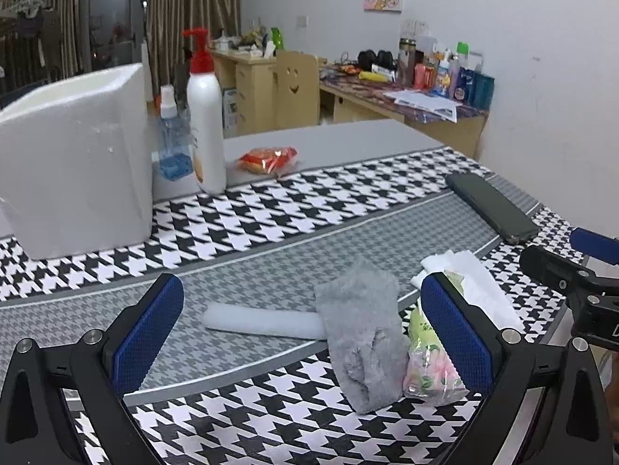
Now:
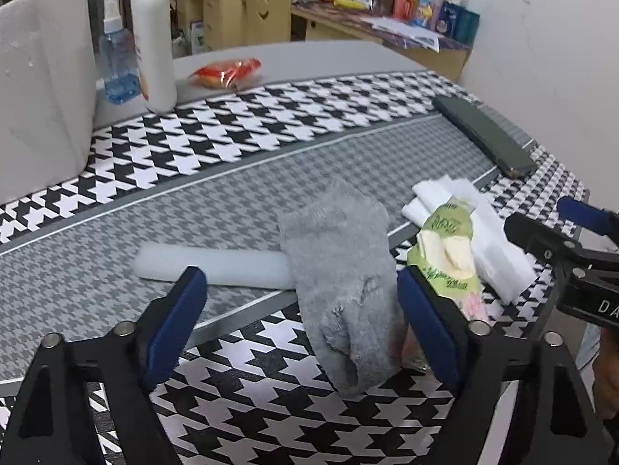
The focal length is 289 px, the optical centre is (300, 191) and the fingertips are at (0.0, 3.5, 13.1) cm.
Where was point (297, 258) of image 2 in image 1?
[328, 316]
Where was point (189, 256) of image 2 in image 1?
[245, 314]
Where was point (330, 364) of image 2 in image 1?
[350, 392]
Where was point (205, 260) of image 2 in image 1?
[258, 317]
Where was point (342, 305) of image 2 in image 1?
[359, 347]
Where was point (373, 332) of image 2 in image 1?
[381, 367]
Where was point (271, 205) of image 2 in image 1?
[309, 277]
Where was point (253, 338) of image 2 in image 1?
[294, 373]
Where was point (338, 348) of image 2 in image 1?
[356, 379]
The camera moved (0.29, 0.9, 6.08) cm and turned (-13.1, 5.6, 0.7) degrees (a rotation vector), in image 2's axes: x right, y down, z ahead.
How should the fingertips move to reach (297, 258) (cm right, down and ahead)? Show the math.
In image 1: (328, 316)
Lens distortion: too large to triangulate
Depth ≈ 15.5 cm
Right of the camera = (x - centre x) * depth / focal length = (297 - 300) * 15.5 / 289 = -0.2 cm
Down from the camera = (y - centre y) * depth / focal length = (258 - 191) * 15.5 / 289 = 3.6 cm
From the fingertips = (right, down, depth) - fingertips = (-0.2, 3.6, 15.5) - (0.0, 3.5, 13.1) = (-0.2, 0.1, 2.4) cm
Between the fingers? no
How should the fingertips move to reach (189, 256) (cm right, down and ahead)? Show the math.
In image 1: (245, 314)
Lens distortion: too large to triangulate
Depth ≈ 14.9 cm
Right of the camera ≈ -6.2 cm
Down from the camera ≈ 3.6 cm
From the fingertips = (right, down, depth) - fingertips = (-6.2, 3.6, 14.9) - (0.0, 3.5, 13.1) = (-6.2, 0.1, 1.8) cm
Between the fingers? no
